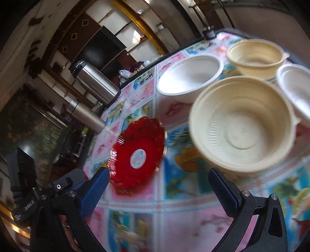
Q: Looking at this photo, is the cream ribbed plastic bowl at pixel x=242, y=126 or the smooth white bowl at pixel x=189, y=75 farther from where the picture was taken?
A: the smooth white bowl
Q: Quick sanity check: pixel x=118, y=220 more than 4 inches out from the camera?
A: yes
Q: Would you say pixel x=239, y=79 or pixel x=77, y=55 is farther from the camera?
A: pixel x=77, y=55
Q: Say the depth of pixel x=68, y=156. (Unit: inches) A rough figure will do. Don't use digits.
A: fifty-three inches
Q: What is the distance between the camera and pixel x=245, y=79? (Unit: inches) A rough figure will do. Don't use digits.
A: six inches
